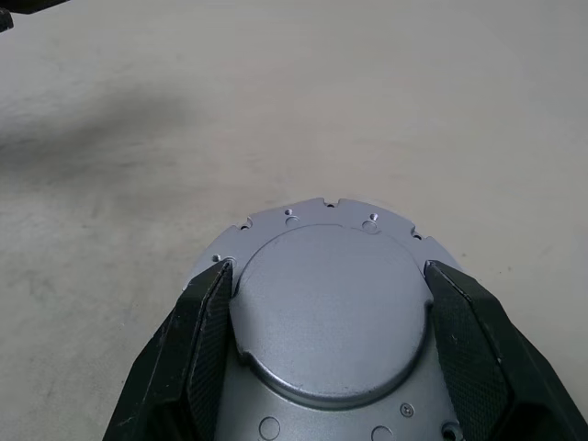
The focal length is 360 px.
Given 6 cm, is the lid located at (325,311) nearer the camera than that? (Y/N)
N.
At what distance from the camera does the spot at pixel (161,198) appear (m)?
~0.175 m.
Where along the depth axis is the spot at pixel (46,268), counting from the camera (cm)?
~15.0 cm.
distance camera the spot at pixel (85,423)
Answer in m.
~0.110 m.
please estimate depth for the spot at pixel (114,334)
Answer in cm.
~12.9 cm.
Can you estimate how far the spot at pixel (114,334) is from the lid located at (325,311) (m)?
~0.084 m.
